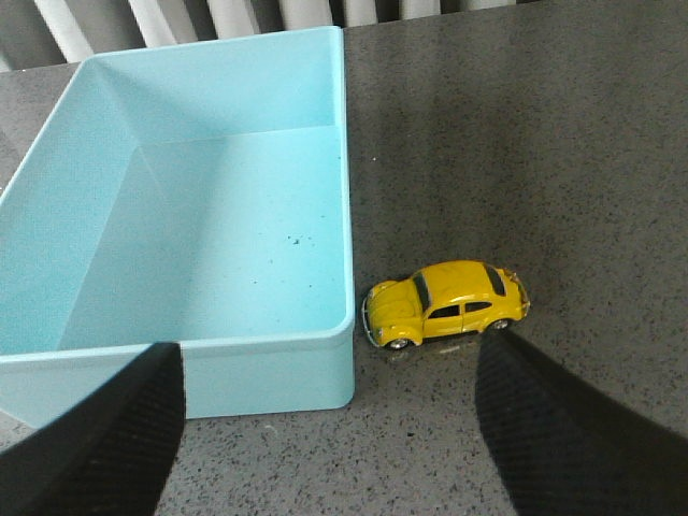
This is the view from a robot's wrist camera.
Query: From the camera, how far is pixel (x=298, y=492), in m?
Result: roughly 0.310 meters
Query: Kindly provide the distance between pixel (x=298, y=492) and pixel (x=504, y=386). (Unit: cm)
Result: roughly 25.2 centimeters
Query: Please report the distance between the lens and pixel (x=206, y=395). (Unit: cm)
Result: roughly 31.2 centimeters
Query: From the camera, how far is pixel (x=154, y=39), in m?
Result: roughly 0.679 meters
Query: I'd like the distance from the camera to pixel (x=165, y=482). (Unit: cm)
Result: roughly 9.6 centimeters
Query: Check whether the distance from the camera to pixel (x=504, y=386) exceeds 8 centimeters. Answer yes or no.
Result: yes
